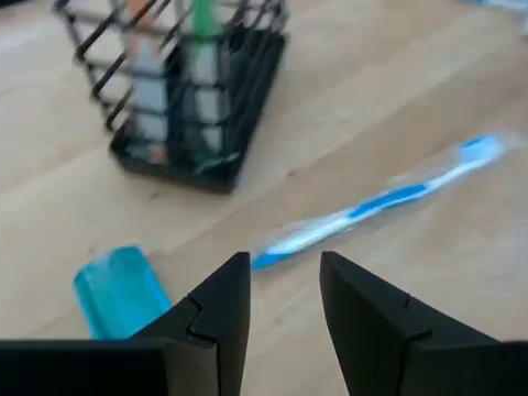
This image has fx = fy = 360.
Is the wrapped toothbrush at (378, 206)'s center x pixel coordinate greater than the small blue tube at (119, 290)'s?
yes
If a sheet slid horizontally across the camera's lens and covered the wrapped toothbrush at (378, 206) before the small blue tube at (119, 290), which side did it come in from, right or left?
right
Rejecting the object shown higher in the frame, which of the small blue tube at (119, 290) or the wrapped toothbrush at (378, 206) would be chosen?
the small blue tube
